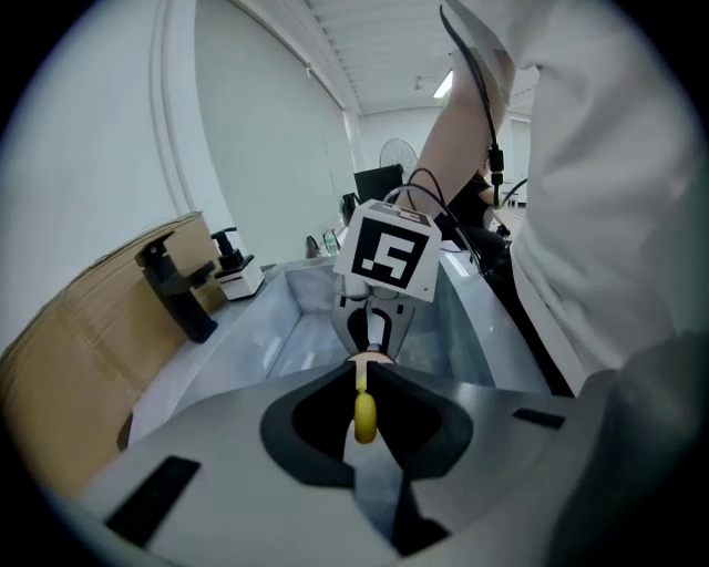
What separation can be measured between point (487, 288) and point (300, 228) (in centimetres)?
116.9

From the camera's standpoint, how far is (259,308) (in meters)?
0.294

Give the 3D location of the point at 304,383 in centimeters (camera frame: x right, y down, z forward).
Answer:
(-2.6, 4.9, 7.1)

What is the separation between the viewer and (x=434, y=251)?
0.116m

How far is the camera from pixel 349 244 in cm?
13.2

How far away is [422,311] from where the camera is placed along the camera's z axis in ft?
1.116

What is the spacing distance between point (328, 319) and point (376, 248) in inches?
11.92

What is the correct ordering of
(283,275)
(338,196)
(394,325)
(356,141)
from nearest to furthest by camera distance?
(394,325) < (283,275) < (338,196) < (356,141)

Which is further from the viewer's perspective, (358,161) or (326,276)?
(358,161)

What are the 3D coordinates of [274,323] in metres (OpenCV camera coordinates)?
(-0.177, 0.090, 0.328)

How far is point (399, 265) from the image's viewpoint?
0.428 feet

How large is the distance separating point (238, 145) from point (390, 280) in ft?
3.179

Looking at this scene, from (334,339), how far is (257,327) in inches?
6.06

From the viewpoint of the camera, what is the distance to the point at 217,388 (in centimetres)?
17.9

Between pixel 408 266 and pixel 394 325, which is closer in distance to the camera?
pixel 408 266

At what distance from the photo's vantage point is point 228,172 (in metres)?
0.533

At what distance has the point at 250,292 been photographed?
289mm

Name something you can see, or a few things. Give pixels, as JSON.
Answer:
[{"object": "yellow brush", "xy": [363, 411]}]
